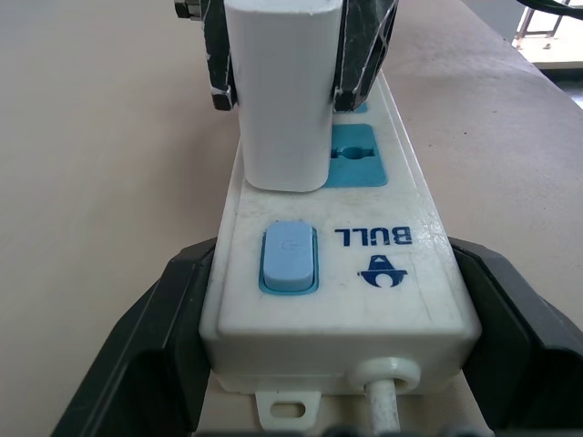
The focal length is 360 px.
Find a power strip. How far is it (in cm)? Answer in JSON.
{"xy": [342, 290], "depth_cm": 7.9}
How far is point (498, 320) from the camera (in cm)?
6.8
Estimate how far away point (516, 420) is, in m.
0.067
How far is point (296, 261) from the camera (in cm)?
8.0
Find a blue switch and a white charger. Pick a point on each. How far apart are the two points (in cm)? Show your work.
Blue switch: at (287, 257), depth: about 8.2 cm
White charger: at (283, 96), depth: about 7.9 cm
Offset across the image: about 3.6 cm
Depth offset = 8.2 - 7.9 = 0.3 cm
Distance = sqrt(offset across the image^2 + depth offset^2) = sqrt(3.6^2 + 0.3^2) = 3.6 cm
